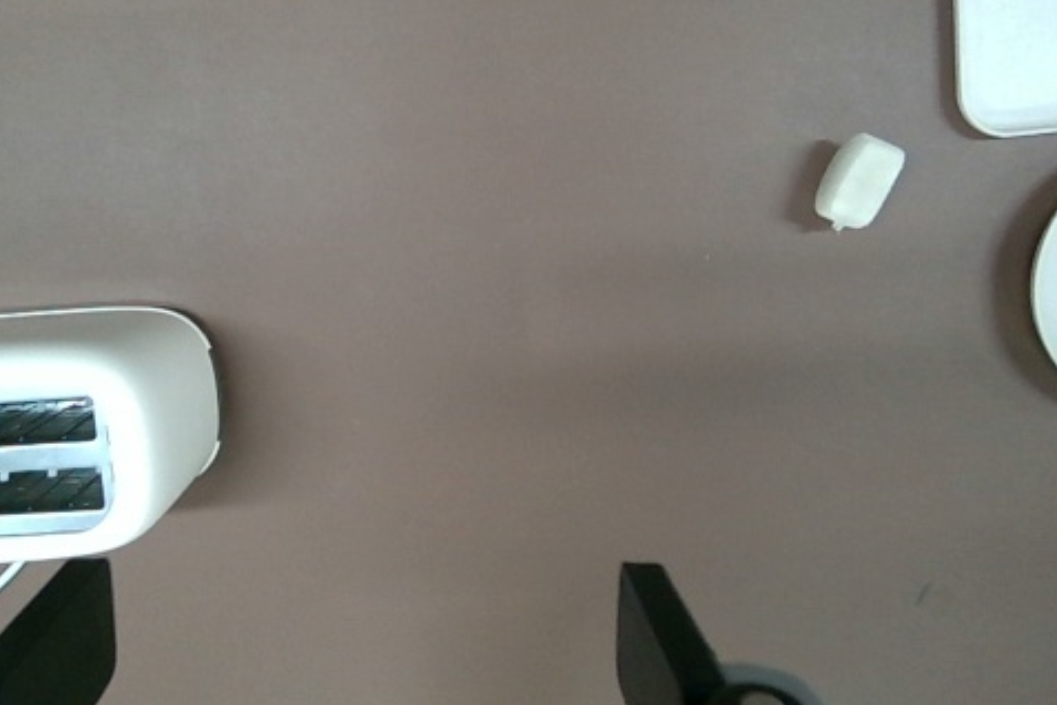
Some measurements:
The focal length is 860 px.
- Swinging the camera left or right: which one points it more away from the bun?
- Left
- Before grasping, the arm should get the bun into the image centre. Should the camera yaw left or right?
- Right
